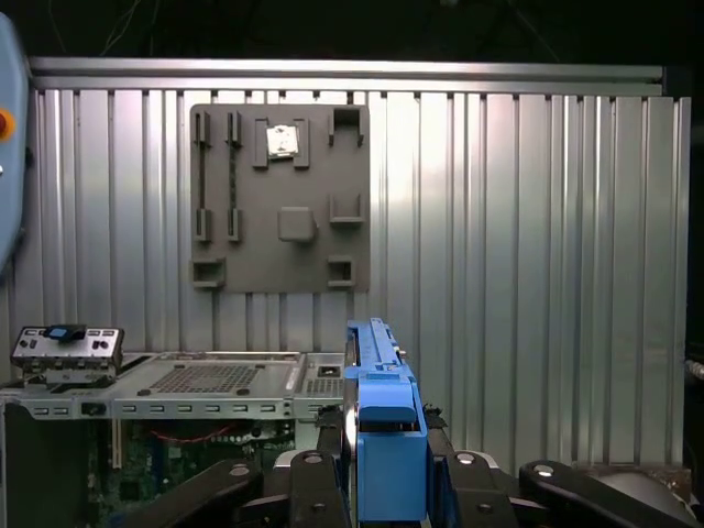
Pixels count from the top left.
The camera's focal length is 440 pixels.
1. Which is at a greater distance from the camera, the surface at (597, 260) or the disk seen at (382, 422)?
It would be the surface at (597, 260).
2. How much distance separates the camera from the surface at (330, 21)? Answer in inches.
52.1 inches.
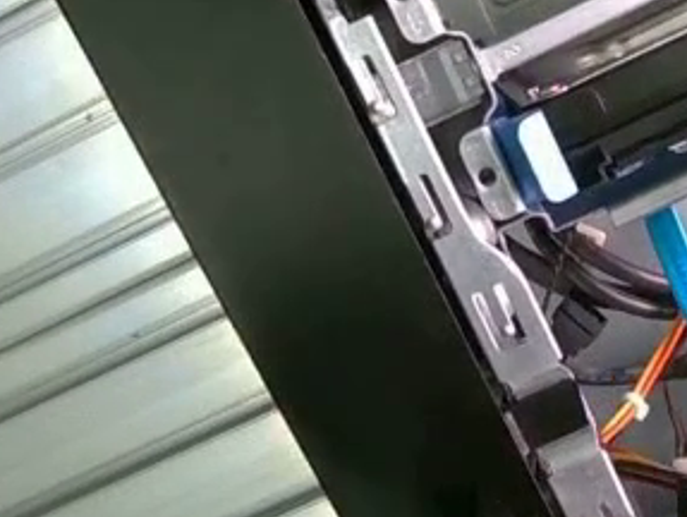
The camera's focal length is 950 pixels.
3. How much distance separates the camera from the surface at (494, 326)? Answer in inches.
6.6 inches.
